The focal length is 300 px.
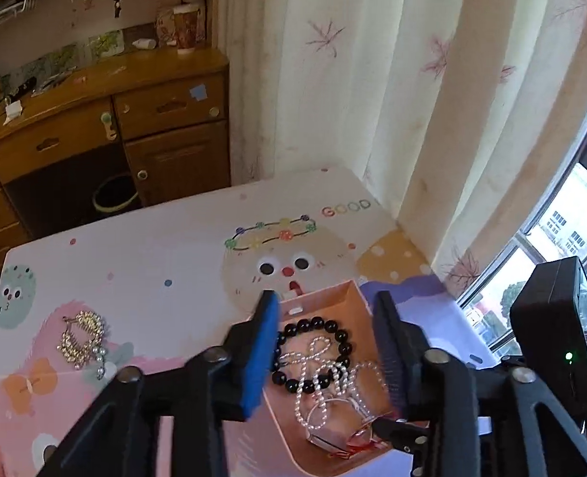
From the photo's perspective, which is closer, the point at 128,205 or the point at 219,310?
the point at 219,310

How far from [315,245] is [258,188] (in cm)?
14.3

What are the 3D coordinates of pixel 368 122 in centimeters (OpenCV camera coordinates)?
(12.1, -19.0, 44.9)

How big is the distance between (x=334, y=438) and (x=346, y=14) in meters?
0.502

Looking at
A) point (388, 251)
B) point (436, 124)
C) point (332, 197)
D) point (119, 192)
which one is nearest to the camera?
point (436, 124)

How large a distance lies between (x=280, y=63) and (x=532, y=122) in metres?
0.352

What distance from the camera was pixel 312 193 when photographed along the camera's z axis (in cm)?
47.4

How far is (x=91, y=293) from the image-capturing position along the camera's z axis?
325mm

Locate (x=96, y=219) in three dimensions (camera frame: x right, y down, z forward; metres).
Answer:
(-0.799, -0.065, 1.003)

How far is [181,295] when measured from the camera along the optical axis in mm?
340

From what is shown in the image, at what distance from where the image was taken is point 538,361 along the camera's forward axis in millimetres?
76

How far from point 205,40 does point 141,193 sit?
0.597 metres

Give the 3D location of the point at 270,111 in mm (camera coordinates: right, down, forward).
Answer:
(-44, -223, 491)

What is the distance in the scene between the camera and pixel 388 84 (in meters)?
0.335

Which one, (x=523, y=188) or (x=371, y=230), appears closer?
(x=523, y=188)

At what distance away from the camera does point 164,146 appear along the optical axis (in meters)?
0.827

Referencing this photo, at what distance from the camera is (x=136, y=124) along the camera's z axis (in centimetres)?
73.5

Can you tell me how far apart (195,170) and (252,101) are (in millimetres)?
388

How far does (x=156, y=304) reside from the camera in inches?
12.94

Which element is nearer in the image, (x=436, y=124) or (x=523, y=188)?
(x=523, y=188)

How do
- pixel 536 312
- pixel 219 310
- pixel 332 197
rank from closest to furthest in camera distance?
pixel 536 312, pixel 219 310, pixel 332 197

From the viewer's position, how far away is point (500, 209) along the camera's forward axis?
0.242 meters

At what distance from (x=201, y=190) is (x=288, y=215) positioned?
66.4cm
